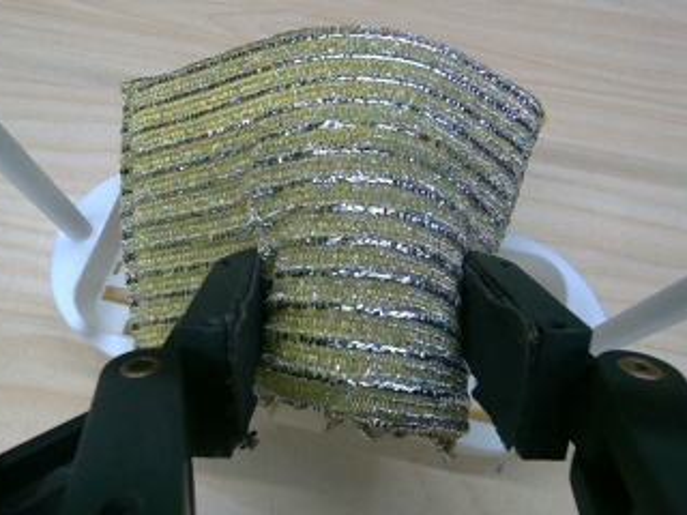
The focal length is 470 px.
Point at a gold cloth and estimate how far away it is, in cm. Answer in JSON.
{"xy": [327, 149], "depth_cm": 9.6}
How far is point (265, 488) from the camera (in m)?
0.140
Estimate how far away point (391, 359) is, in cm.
8.6
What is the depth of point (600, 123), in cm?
20.3
